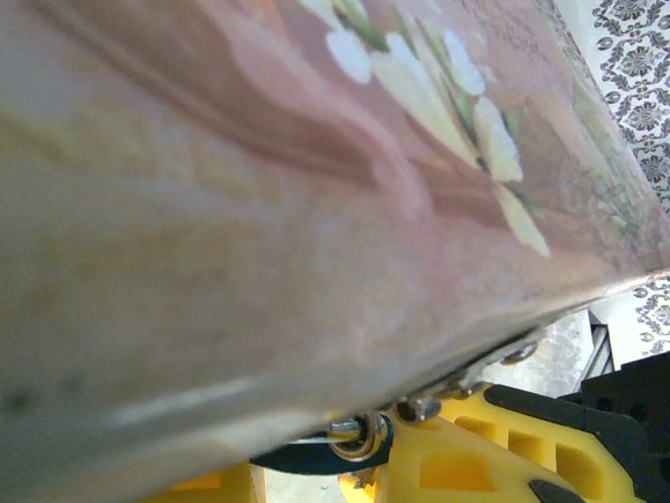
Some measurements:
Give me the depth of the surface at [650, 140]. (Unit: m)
0.526

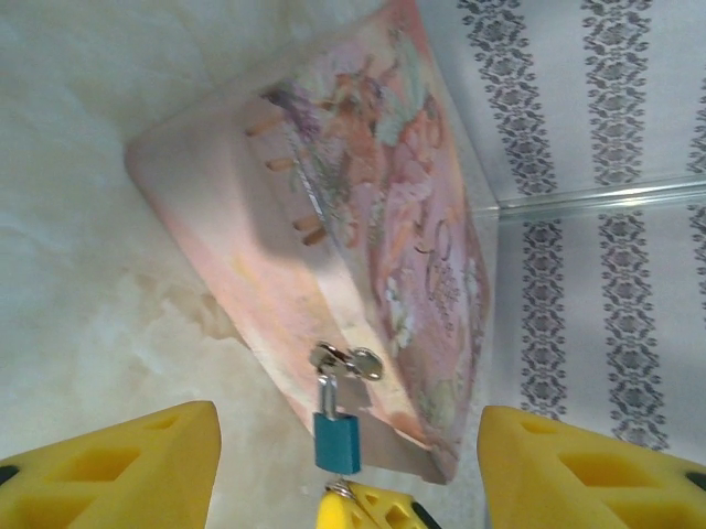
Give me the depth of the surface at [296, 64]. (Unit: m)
0.155

